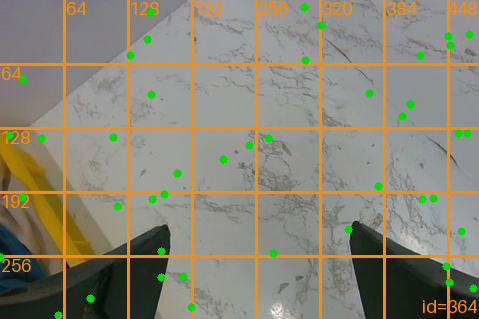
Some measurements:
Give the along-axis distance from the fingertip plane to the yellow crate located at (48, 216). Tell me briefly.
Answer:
11.9 cm more.
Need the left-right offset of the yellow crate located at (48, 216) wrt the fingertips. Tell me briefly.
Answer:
23.3 cm to the left, more or less.
